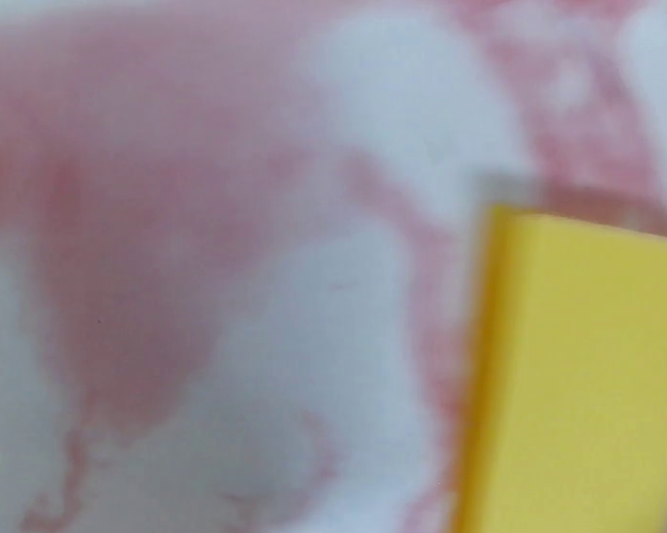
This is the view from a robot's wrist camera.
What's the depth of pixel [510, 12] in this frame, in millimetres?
~119 millimetres

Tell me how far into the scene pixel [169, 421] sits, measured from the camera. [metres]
~0.087 metres

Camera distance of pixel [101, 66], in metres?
~0.078 metres

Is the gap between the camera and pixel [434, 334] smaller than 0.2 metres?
yes

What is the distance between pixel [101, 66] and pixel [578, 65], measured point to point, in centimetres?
~10.1 centimetres

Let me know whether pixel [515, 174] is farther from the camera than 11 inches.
no

